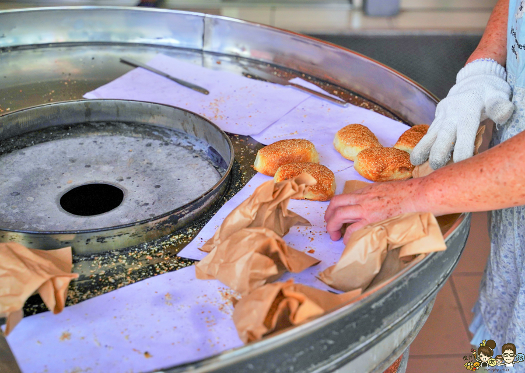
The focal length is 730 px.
In real life, the golden baked bun seen at (284, 155) is about 10.0 centimetres long.
The long metal tool seen at (298, 87) has a depth from the camera of 138.6 centimetres.
Between the white cotton glove and the white paper sheet seen at (215, 106), the one lying at greater depth is the white paper sheet.
The 3D distance between the crumpled paper bag seen at (282, 308) and the white cotton glove seen at (465, 113) comes to 44.2 centimetres.
Comparing the golden baked bun seen at (284, 155) and the crumpled paper bag seen at (282, 308), the more distant object is the golden baked bun.
In reality, the white cotton glove is 9.3 centimetres wide.
